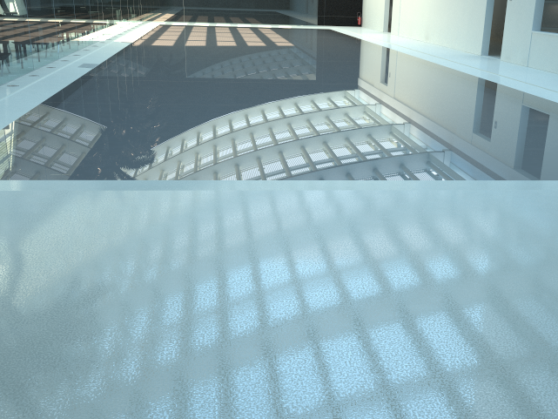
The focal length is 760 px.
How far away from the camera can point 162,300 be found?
4256 mm

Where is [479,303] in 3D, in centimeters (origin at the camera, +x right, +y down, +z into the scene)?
(115, 53, 427)

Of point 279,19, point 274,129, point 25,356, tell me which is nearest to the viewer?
point 25,356

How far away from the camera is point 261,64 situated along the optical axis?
19592mm

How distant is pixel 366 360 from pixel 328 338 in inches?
11.8

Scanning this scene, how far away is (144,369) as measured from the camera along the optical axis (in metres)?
3.44

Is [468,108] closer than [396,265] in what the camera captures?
No

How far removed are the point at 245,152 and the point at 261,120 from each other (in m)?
2.31

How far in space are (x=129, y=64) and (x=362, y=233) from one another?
47.0 feet

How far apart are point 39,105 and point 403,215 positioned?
749 centimetres

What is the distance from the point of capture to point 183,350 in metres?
3.64

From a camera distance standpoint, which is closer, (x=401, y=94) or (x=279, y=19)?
(x=401, y=94)

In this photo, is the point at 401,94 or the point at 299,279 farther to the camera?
the point at 401,94

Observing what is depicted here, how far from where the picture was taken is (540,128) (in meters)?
10.8

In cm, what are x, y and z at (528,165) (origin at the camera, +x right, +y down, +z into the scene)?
(273, -48, 835)

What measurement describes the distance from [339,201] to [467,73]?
13.3 m

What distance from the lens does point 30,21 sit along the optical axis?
16.2m

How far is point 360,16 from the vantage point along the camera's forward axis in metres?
44.2

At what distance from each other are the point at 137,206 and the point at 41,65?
38.8ft

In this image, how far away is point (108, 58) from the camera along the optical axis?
2009 centimetres

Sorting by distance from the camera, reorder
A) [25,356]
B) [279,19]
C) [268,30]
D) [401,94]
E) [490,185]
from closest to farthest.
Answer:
[25,356] → [490,185] → [401,94] → [268,30] → [279,19]

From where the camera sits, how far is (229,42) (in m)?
28.1

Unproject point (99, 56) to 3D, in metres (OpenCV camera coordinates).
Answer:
(-4.57, -3.84, 20.62)
